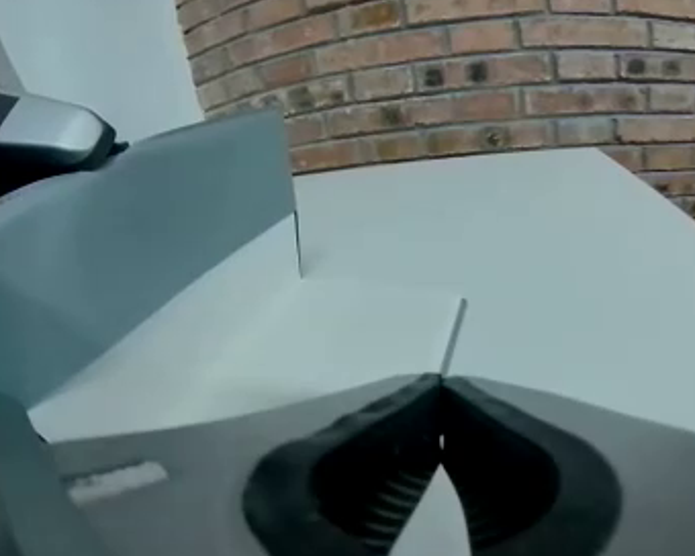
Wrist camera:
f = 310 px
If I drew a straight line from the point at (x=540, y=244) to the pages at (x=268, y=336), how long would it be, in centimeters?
Approx. 24.8 cm
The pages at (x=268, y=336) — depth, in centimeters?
Approx. 24.9 cm
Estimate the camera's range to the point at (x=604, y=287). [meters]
Approx. 0.182 m
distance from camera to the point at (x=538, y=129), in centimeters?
Approx. 43.8 cm
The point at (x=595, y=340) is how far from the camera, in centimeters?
Approx. 15.4 cm
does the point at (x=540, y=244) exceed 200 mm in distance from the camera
Yes
